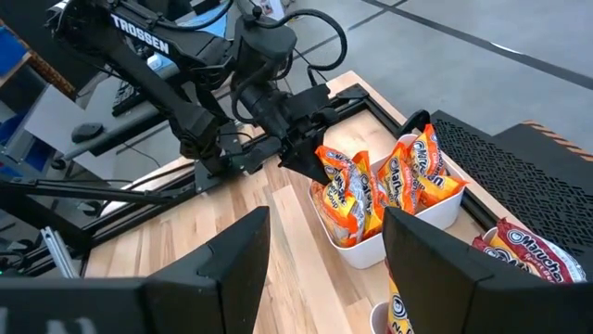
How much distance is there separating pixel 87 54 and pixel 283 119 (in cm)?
33.1

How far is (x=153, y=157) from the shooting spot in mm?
2390

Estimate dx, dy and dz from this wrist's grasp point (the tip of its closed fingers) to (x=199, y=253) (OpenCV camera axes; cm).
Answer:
(-3.4, 0.1, -4.0)

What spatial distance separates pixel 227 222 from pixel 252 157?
25.2 cm

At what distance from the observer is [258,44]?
0.369 metres

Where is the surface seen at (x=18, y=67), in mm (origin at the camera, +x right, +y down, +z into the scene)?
(-1986, -714, 2105)

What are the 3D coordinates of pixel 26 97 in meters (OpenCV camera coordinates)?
(-2.091, -0.539, 2.273)

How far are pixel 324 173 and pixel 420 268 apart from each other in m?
0.364

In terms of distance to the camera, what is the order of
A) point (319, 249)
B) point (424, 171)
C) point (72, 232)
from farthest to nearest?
1. point (72, 232)
2. point (319, 249)
3. point (424, 171)

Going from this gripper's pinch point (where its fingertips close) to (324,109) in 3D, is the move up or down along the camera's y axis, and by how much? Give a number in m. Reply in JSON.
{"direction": "up", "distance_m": 0.109}

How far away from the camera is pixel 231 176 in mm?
669

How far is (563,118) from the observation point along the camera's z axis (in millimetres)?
1394

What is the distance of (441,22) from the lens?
7.625 ft

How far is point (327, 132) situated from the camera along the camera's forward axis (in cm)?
67.5

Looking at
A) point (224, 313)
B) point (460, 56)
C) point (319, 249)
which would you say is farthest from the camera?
point (460, 56)

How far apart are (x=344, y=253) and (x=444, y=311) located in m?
0.344

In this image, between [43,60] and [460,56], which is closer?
[460,56]

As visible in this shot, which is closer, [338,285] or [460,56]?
[338,285]

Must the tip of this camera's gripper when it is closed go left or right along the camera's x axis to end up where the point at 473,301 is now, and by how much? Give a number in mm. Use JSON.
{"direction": "right", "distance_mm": 24}

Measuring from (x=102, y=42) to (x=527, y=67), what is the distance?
2.054m

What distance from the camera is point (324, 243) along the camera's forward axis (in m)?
0.489

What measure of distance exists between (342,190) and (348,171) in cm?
3.0

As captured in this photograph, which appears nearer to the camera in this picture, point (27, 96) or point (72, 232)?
point (72, 232)

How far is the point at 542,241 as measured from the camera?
0.962ft

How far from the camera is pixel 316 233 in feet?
1.669

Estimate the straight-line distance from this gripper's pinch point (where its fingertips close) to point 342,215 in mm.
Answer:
303

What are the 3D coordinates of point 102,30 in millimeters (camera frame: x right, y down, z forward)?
(-304, -212, 457)
